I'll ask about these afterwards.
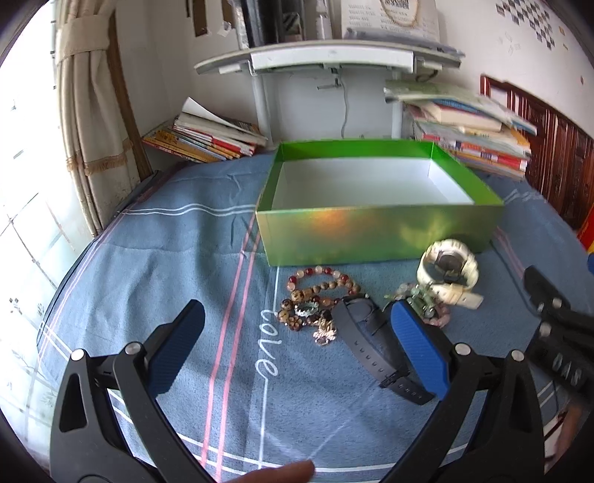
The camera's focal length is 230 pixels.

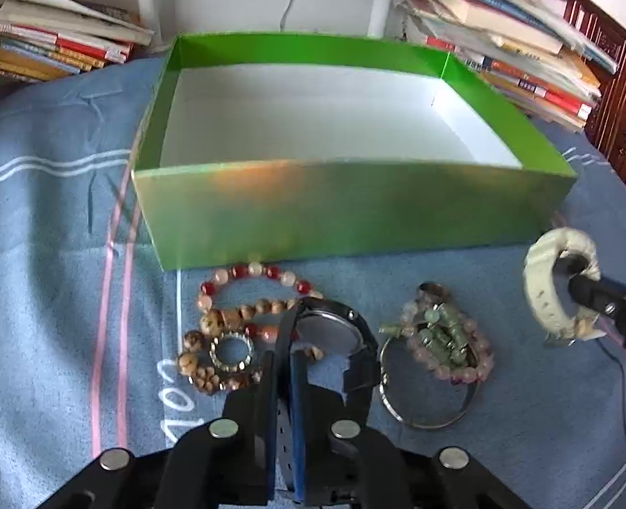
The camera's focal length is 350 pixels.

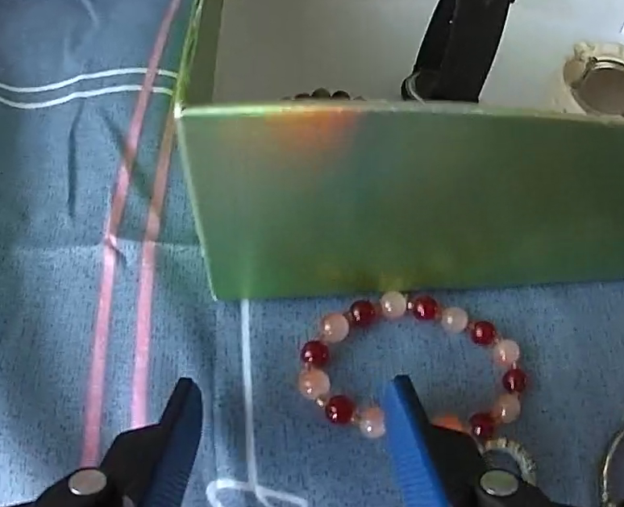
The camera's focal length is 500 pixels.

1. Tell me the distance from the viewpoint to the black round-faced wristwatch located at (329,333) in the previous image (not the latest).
14.8 centimeters
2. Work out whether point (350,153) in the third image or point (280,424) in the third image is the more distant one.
point (280,424) in the third image
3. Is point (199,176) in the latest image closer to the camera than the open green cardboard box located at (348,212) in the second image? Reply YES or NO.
YES
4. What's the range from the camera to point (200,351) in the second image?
16.4 centimeters
